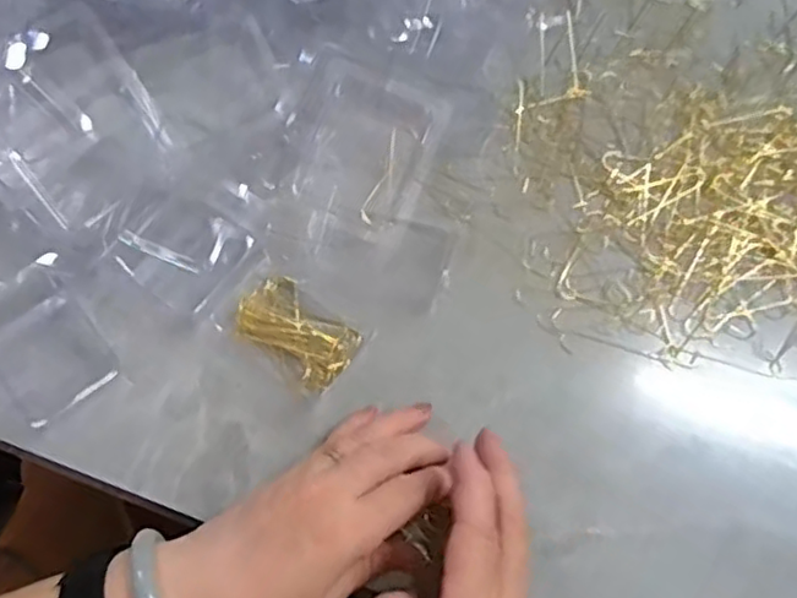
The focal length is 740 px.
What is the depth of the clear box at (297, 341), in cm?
41.1
